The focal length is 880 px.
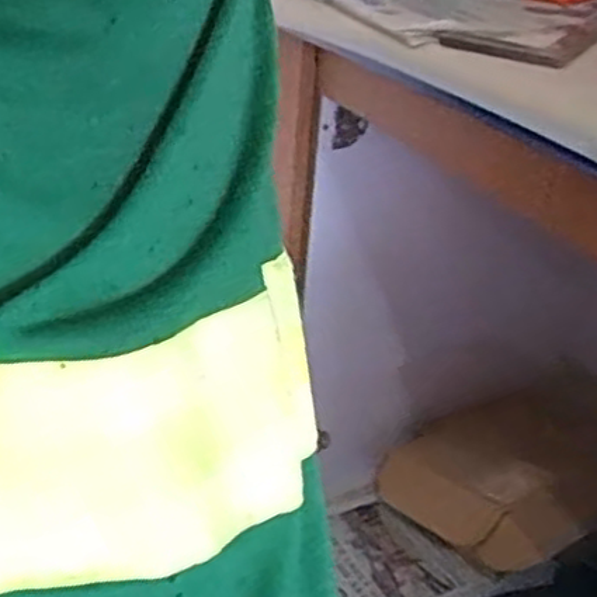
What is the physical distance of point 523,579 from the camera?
1142 millimetres

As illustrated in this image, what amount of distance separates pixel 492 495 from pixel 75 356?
3.499ft

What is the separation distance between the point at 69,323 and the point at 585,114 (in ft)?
1.732

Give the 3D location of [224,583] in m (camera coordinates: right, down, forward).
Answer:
(-0.016, 0.059, 0.187)

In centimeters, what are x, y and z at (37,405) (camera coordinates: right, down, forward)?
(-4.8, 2.0, 16.0)

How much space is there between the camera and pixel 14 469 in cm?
16.3

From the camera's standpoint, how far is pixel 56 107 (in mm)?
155

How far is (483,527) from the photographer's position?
3.812 ft

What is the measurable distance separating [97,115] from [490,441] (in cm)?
110.1

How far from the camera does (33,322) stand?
155mm

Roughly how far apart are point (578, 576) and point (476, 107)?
67.8cm

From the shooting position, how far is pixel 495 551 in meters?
1.155

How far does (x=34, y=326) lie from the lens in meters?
0.155

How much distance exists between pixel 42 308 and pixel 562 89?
578mm

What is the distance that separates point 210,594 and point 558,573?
1.030 metres

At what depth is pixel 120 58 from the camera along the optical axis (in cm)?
15.7

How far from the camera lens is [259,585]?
0.631ft

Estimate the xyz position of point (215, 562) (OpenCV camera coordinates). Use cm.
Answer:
(-1.7, 5.4, 18.4)
